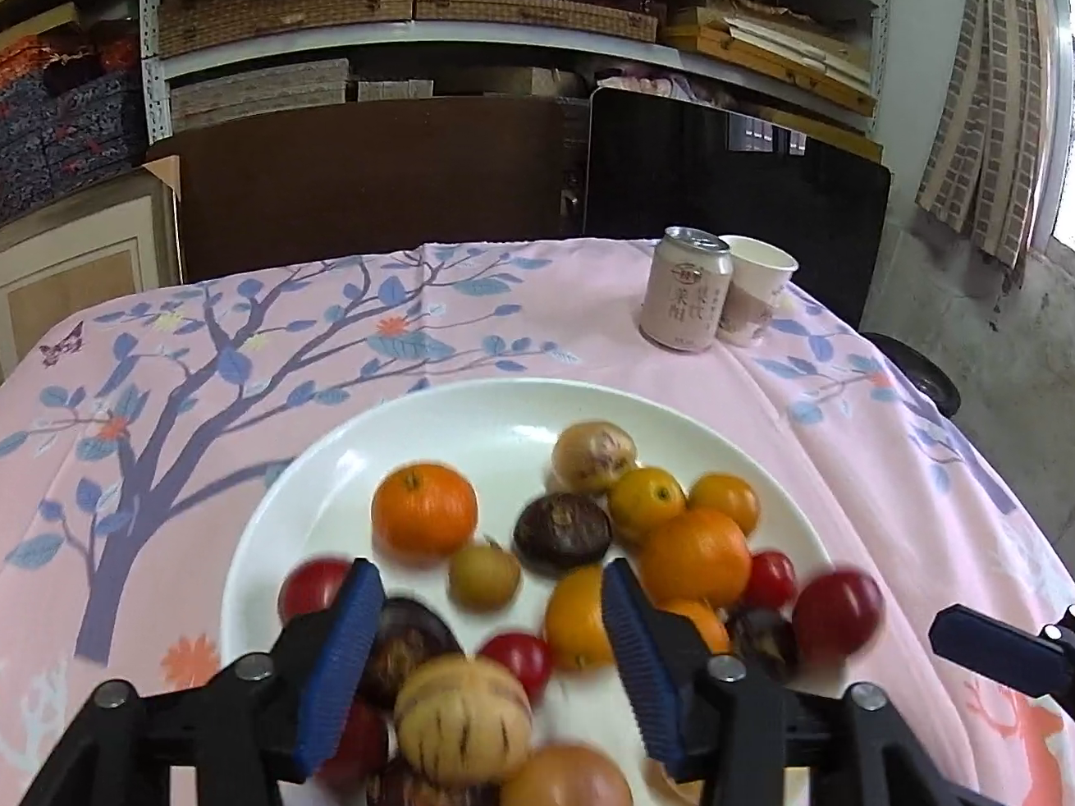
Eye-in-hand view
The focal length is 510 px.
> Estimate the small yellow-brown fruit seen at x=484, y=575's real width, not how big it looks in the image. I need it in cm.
2.9
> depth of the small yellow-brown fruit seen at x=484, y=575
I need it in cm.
19.2
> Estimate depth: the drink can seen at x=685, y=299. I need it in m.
0.354
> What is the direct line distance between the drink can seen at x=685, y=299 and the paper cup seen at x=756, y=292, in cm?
7.2
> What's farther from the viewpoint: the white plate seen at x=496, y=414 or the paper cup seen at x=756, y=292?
paper cup
